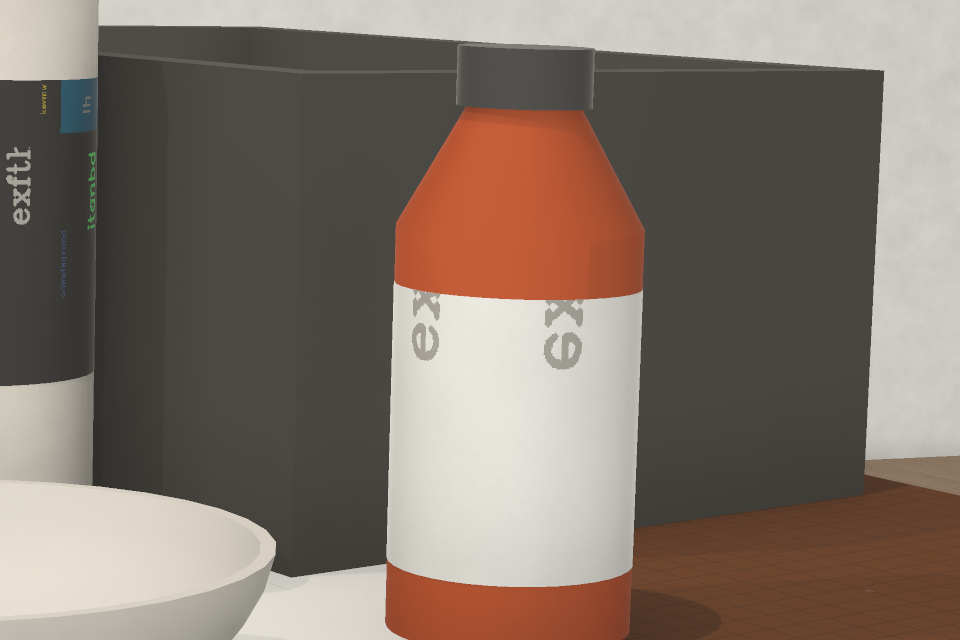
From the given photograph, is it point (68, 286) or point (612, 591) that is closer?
point (612, 591)

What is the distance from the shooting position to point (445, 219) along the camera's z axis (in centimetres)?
60.5

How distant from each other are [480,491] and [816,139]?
0.21 metres

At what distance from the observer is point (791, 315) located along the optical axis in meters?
0.78

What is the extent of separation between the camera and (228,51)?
0.99m

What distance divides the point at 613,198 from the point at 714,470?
0.559ft

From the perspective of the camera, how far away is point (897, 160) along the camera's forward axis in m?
4.82

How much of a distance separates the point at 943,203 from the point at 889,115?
0.620ft

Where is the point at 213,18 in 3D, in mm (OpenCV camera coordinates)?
(-406, -459, 4324)

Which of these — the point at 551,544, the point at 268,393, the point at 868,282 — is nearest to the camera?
the point at 551,544

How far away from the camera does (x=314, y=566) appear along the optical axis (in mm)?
682

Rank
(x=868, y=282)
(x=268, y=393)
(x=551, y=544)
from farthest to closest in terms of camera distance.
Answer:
1. (x=868, y=282)
2. (x=268, y=393)
3. (x=551, y=544)

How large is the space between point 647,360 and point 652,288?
1.9 centimetres

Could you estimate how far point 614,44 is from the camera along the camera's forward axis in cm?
458.6

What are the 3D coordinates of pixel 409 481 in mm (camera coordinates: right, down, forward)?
(-15, 35, 616)

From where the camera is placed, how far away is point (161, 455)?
71.8cm

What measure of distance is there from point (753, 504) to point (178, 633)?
30.0cm

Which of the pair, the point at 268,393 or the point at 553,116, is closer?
the point at 553,116

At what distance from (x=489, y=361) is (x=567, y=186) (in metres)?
0.04

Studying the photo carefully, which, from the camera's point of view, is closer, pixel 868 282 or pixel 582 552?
pixel 582 552

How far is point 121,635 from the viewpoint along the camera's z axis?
495mm

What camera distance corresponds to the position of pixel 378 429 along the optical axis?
689mm

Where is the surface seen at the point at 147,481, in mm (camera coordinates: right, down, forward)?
(-85, 41, 724)
